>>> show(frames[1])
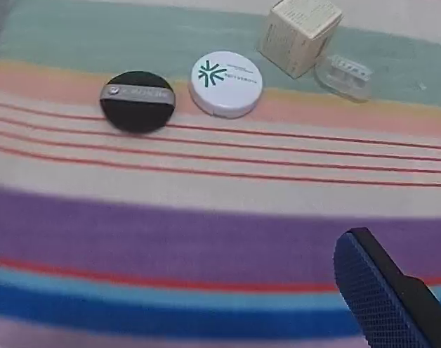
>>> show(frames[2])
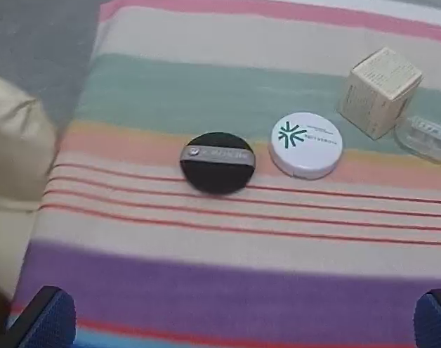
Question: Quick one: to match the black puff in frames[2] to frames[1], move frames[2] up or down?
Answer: up

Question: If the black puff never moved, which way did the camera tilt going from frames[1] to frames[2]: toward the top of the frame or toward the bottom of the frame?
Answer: toward the top of the frame

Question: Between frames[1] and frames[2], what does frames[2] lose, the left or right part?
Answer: right

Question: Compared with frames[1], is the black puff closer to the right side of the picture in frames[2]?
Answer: yes

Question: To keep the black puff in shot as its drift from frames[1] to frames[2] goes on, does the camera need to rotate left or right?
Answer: right

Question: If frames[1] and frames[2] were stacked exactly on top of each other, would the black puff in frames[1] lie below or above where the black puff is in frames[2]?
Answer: above

